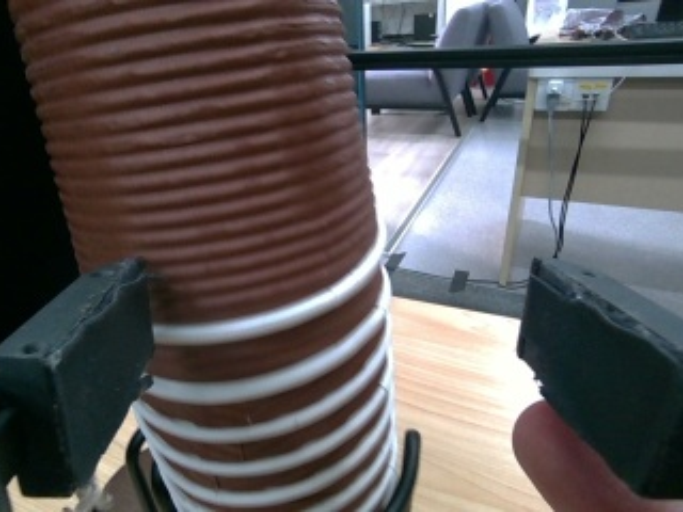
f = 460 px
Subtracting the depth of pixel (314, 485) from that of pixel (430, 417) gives 8.7 inches.
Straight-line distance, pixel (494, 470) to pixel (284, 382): 10.0 inches.
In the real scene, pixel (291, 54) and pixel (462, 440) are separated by 12.0 inches, point to point.
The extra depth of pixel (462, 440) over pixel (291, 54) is 9.3 inches.
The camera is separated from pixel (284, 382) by 4.3 inches.
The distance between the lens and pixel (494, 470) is 12.2 inches.
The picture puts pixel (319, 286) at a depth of 4.2 inches.
